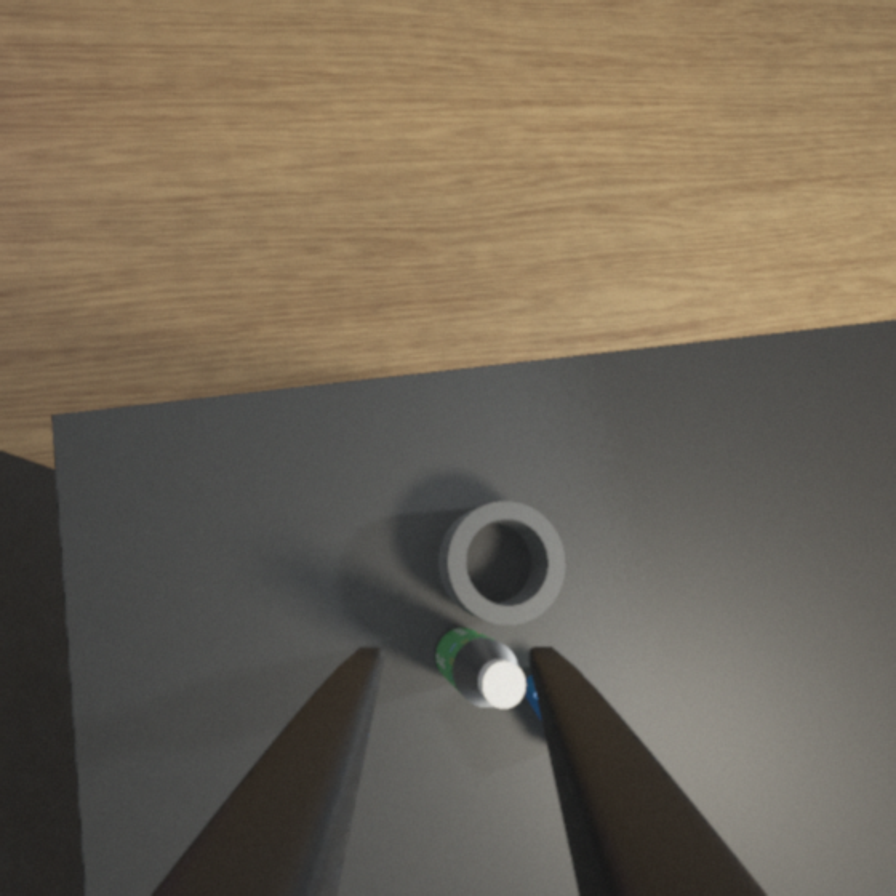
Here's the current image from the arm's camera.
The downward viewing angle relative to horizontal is 74°.
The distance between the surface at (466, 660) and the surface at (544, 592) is 0.115 m.
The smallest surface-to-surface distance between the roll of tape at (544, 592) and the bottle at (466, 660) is 0.011 m.
